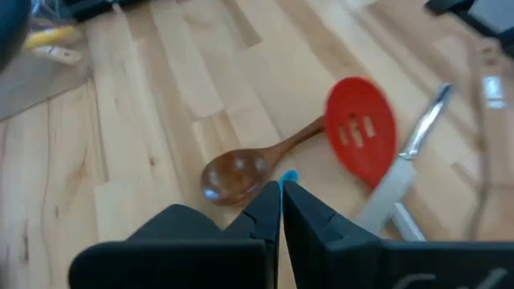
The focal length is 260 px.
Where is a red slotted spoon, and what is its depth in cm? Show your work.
Location: (359, 119)
Edges: (338, 81), (384, 173)
Size in the image = √((384 - 338)² + (173 - 81)²) = 103 px
Physical size ≈ 9.8 cm
Depth = focal length × physical size / size in the image = 260 × 9.8 / 103 = 24.7 cm
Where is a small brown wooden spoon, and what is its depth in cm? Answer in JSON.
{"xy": [236, 173], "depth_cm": 25.2}
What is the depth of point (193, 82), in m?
0.35
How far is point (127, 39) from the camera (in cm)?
40.7
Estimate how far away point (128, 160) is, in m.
0.31
